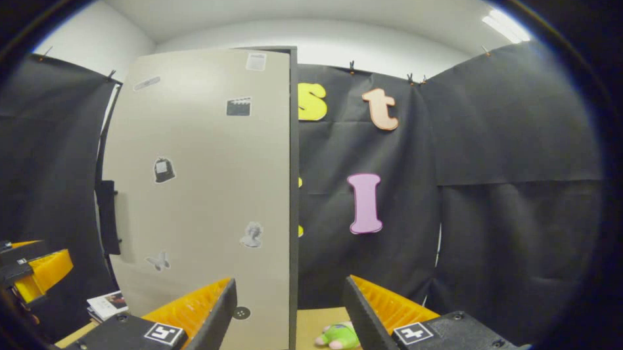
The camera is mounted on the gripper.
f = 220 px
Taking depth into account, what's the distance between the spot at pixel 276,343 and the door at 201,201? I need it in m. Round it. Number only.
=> 0.38
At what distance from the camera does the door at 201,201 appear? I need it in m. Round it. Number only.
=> 0.31
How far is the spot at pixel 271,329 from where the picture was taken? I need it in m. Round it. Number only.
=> 0.32
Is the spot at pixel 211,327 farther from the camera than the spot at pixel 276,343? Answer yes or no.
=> No.
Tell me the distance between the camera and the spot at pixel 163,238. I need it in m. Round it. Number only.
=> 0.28
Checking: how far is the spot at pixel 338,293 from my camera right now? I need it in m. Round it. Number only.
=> 0.85
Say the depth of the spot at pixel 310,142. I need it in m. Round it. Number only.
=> 0.99
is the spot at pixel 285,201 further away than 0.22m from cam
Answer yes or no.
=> Yes.
